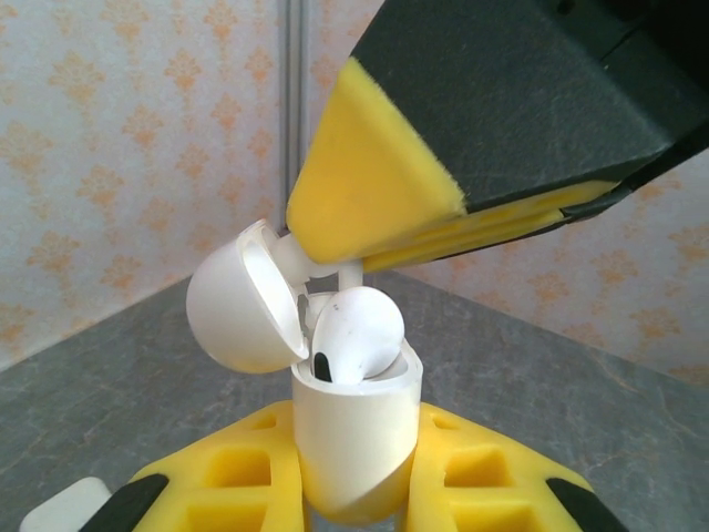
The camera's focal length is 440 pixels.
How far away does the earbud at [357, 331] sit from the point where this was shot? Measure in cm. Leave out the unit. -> 7.6
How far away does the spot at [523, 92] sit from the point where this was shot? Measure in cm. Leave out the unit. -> 7.1
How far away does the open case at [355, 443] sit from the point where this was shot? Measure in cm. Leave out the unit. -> 7.0
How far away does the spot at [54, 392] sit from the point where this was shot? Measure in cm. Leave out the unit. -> 45.7
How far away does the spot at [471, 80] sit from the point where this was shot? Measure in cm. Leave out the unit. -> 7.2
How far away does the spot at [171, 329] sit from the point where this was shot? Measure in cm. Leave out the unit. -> 55.9
